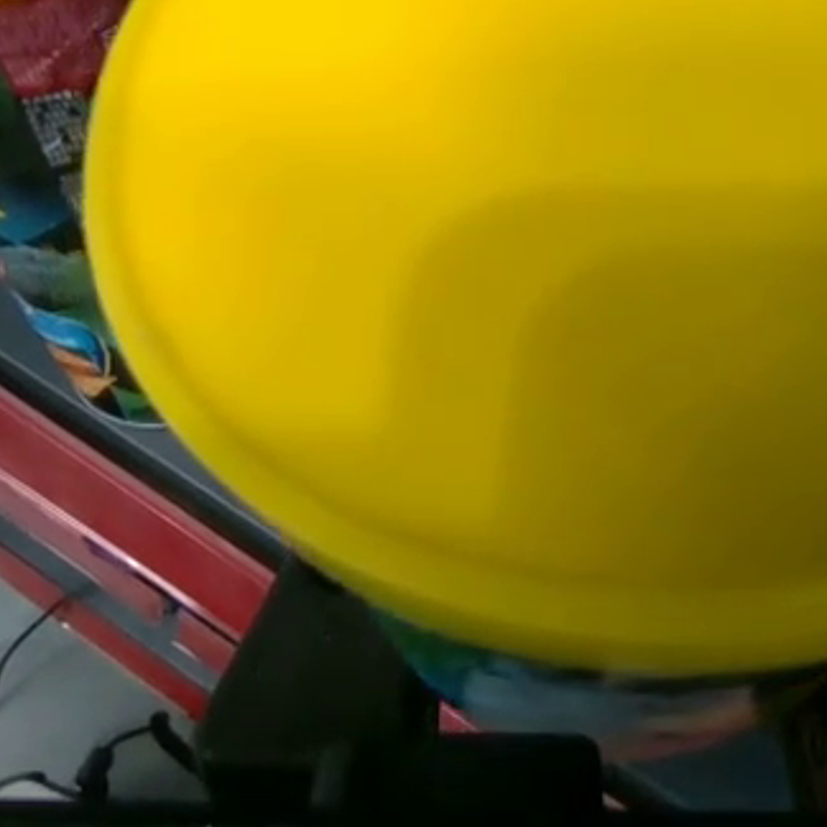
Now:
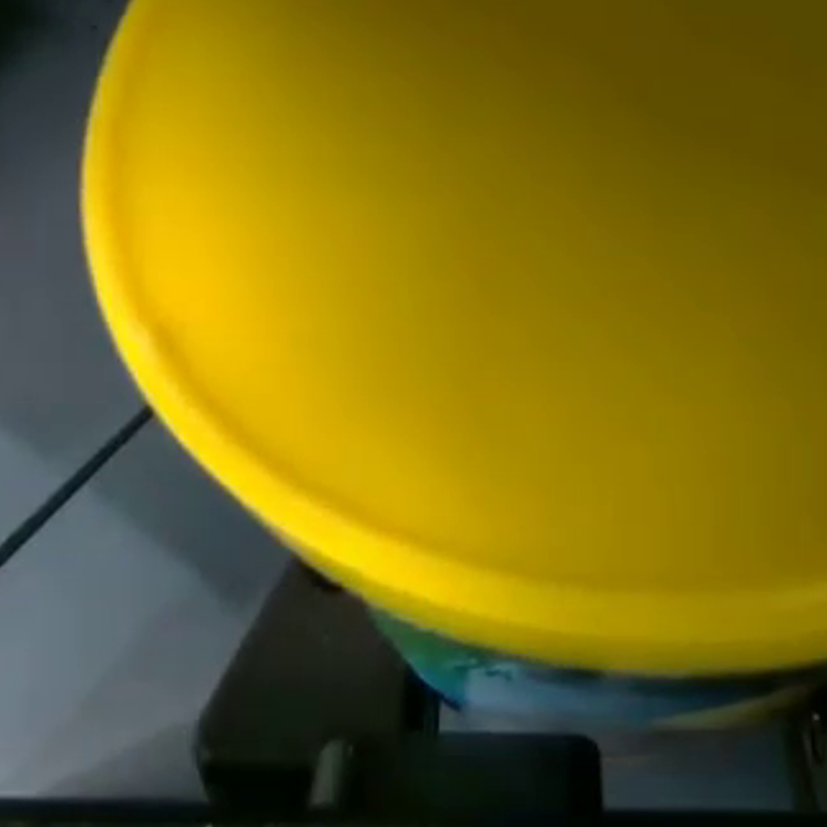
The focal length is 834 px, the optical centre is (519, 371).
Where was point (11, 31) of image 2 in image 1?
out of view
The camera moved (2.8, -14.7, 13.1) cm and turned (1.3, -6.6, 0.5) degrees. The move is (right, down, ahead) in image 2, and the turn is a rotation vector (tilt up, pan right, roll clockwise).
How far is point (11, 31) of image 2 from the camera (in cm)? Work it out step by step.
Same point in image 1: out of view, so can't triangulate
Depth by eye ≈ 40.1 cm
